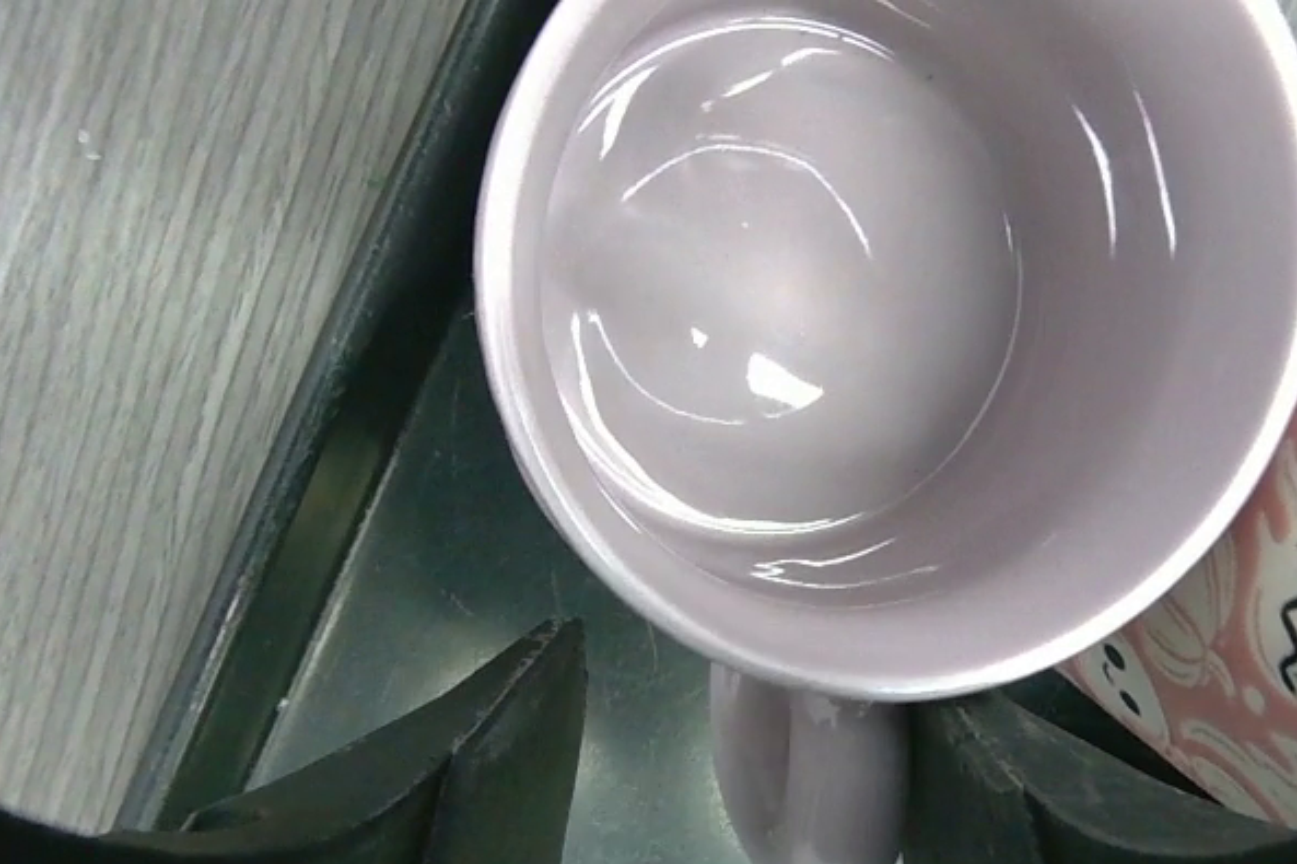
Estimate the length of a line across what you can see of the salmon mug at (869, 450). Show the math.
Real span ≈ 8.1 cm
Edges: (515, 450), (1271, 450)
Apparent span = 1271 - 515 = 756 px
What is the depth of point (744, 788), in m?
0.127
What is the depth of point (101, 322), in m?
0.159
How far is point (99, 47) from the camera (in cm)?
15.0
